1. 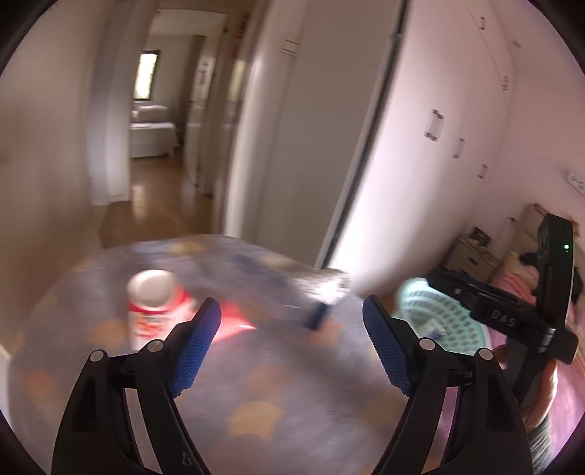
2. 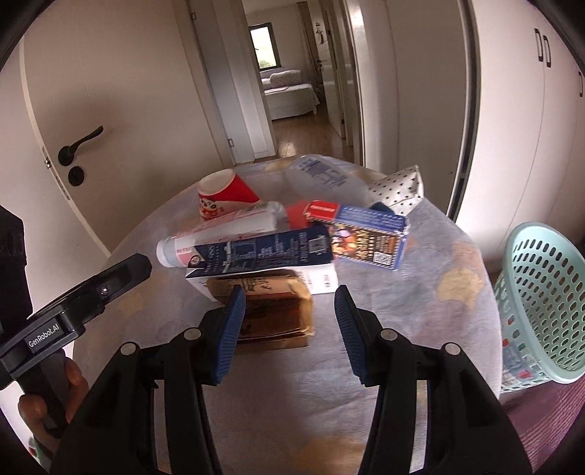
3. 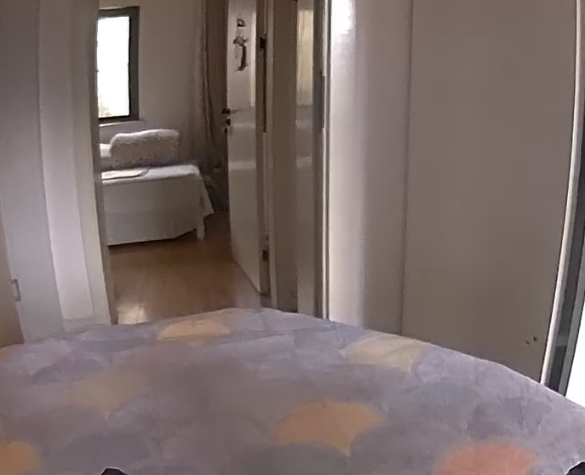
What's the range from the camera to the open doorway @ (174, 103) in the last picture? 200.5 inches.
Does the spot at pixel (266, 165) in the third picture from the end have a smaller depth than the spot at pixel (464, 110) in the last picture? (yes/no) No.
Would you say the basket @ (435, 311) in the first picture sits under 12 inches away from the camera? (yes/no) No.
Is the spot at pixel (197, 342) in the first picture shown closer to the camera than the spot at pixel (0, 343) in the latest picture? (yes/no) Yes.
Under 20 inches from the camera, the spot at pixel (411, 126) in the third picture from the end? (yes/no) No.
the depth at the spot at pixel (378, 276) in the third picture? 47.6 inches.
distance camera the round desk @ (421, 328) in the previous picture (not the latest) 6.1 inches.
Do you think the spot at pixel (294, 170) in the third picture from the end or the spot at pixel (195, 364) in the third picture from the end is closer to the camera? The spot at pixel (195, 364) in the third picture from the end.
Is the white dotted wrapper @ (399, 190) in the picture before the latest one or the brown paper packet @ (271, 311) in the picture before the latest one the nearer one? The brown paper packet.
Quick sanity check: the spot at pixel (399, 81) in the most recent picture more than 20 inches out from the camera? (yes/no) Yes.
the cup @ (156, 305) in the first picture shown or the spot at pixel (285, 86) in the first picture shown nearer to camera The cup @ (156, 305) in the first picture shown.
